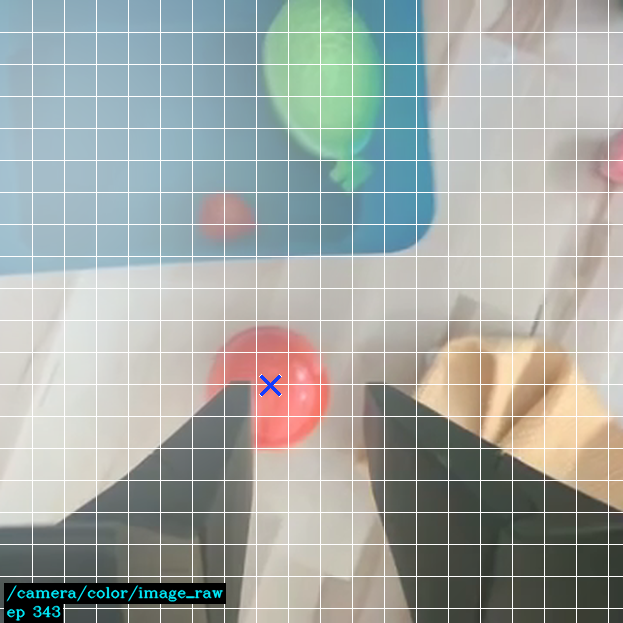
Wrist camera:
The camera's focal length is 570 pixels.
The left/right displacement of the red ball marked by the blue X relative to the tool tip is 0.9 centimetres left.
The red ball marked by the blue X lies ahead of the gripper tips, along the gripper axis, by 11.5 centimetres.
